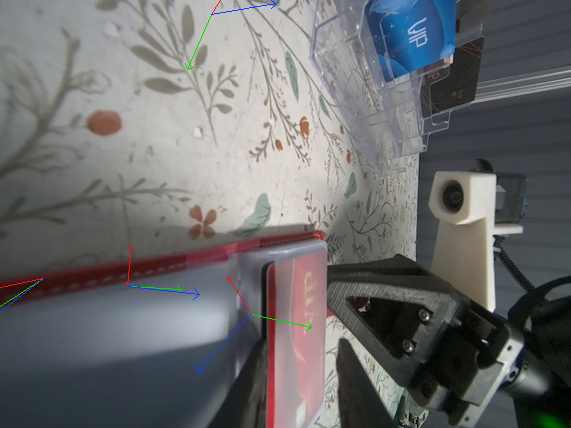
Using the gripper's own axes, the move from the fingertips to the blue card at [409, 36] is 0.080 metres to the right, 0.118 metres up and 0.153 metres forward.
